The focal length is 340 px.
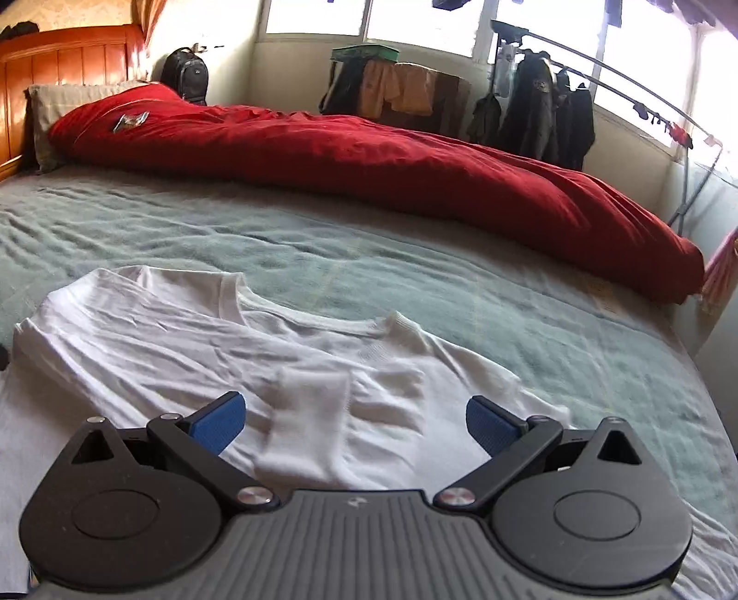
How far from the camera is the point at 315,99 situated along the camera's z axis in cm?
219.7

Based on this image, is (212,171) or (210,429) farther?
(212,171)

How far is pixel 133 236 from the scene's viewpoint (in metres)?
0.390

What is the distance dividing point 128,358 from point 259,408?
11.5 centimetres

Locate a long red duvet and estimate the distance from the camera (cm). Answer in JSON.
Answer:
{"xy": [369, 166], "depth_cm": 54.2}

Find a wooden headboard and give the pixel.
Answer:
[60,60]

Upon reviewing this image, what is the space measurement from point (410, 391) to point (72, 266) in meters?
0.414

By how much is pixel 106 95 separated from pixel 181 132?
2.661 ft

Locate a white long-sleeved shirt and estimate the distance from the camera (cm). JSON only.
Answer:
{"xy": [194, 342], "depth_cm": 24.8}

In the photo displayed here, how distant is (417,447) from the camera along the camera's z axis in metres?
0.204

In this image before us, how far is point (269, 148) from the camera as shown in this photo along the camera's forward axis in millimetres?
560

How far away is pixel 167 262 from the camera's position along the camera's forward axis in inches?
13.66

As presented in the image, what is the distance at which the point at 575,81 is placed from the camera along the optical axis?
1.521m

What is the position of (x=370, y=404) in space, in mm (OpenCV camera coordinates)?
(9, 60, 227)

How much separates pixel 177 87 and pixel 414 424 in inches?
80.20

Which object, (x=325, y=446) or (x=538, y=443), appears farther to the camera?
(x=325, y=446)

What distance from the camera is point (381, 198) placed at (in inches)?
22.01

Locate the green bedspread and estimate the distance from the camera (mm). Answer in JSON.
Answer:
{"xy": [508, 314], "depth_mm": 371}

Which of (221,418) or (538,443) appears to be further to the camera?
(221,418)

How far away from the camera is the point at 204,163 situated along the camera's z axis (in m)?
0.584

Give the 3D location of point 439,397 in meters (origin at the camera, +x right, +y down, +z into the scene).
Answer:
(0.060, 0.060, 0.241)
